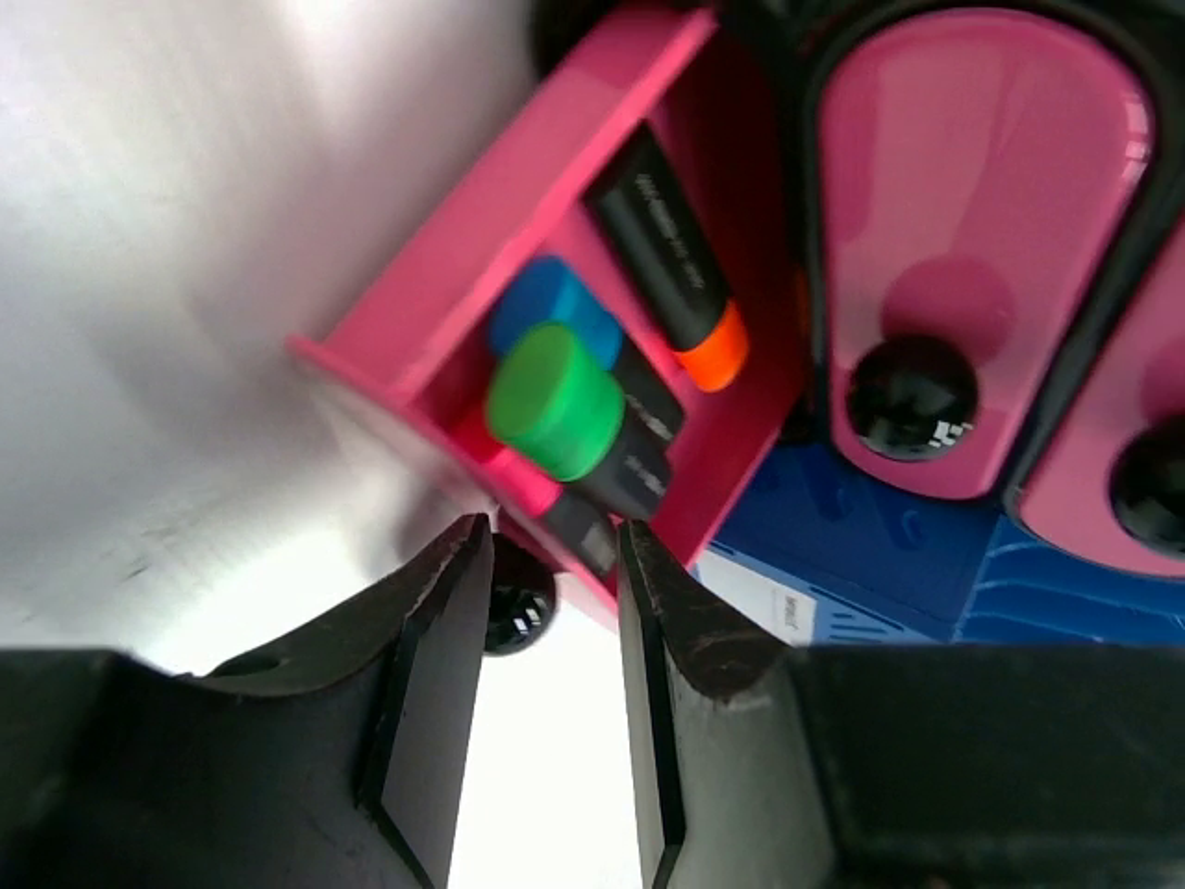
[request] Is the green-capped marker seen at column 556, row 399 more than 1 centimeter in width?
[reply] Yes
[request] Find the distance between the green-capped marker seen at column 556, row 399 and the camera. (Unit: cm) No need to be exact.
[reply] 14 centimeters
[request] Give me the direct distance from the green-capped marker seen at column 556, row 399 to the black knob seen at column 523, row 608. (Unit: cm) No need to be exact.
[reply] 6 centimeters
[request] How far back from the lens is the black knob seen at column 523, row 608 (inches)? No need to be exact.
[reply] 7 inches
